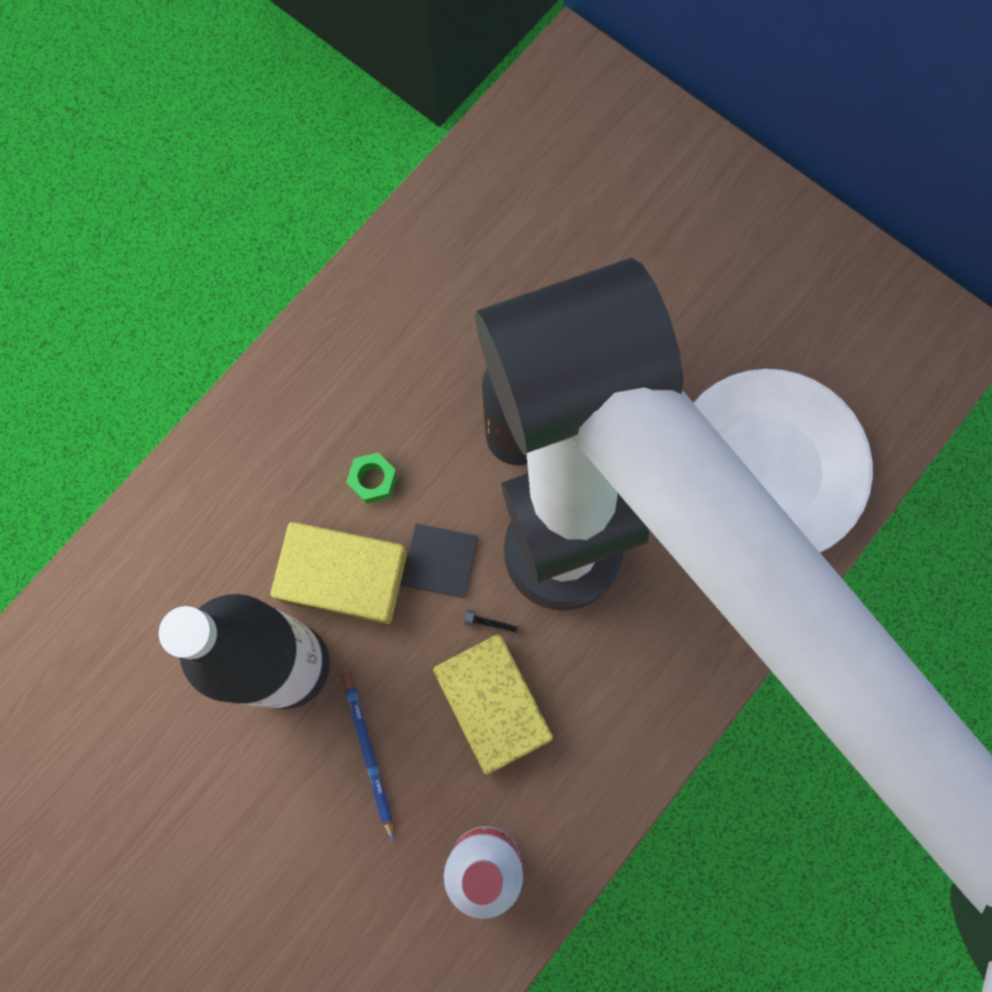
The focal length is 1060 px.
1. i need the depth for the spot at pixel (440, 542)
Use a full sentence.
Judging by eye, the spot at pixel (440, 542) is 94.3cm from the camera.
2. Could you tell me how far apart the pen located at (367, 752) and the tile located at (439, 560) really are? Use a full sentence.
The pen located at (367, 752) and the tile located at (439, 560) sit about 17.6cm from each other.
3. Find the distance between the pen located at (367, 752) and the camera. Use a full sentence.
In this image, the depth of the pen located at (367, 752) is roughly 90.0cm.
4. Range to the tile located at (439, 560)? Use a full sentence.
In this image, the depth of the tile located at (439, 560) is roughly 94.0cm.
